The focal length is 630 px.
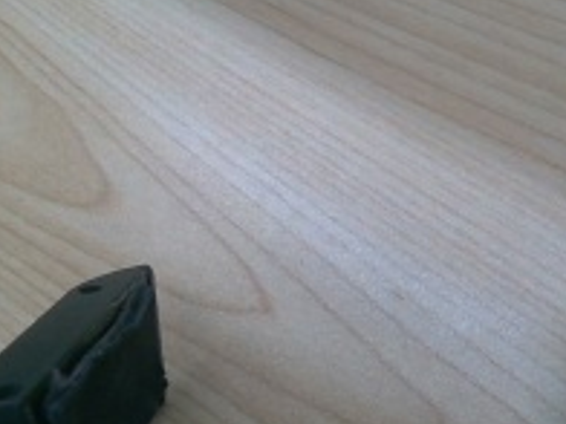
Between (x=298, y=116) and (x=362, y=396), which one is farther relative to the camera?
(x=298, y=116)

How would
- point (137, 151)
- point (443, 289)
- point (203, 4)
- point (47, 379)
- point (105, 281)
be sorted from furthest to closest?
point (203, 4) → point (137, 151) → point (443, 289) → point (105, 281) → point (47, 379)

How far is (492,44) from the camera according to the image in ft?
0.460

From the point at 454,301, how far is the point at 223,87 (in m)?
0.068

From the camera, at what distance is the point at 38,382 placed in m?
0.063

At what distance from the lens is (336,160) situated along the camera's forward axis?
126 mm

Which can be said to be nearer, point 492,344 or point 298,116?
point 492,344

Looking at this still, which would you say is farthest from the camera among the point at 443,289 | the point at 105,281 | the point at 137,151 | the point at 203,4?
the point at 203,4

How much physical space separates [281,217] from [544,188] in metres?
0.051

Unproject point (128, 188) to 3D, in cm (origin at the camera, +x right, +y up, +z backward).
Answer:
(-3.0, 0.4, -12.7)

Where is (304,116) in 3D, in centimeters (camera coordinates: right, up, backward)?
(0.5, 2.0, -13.3)

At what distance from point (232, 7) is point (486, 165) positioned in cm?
7.2

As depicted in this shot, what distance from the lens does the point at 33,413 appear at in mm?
61

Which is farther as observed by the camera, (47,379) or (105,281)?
(105,281)

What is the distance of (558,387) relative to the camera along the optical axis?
3.85 inches

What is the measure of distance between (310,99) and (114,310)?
72mm

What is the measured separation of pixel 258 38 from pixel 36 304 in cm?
7.4

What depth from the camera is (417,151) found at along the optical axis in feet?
0.413

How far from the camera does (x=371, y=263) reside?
113 mm

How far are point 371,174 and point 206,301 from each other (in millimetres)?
40

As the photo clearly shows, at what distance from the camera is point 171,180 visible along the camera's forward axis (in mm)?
127

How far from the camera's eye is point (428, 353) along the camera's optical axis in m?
0.103

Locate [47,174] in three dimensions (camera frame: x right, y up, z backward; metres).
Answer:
(-0.046, 0.007, -0.131)
